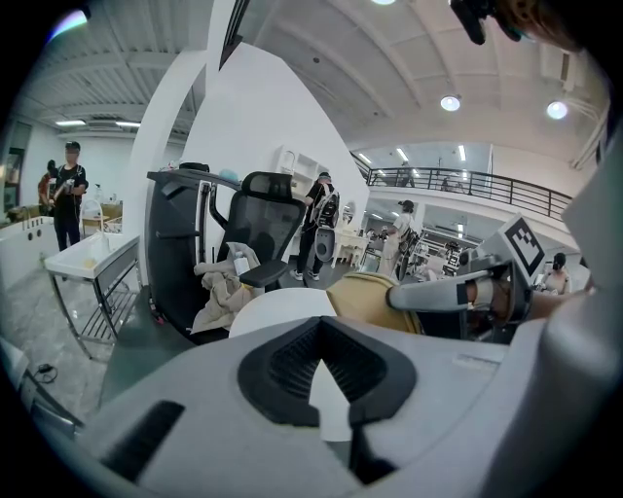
Which is closer to where the photo was taken from, the spot at <296, 135> or the spot at <346, 268>? Answer in a sentence. -> Of the spot at <296, 135> and the spot at <346, 268>, the shallower in depth is the spot at <296, 135>.
How far is the spot at <430, 195> from where the picture was taken? Answer in a sentence. -> The spot at <430, 195> lies at roughly 3.76 m from the camera.
How far away from the viewer does the spot at <191, 221> sit? Answer in a sentence. -> By my estimate, the spot at <191, 221> is 0.76 m from the camera.
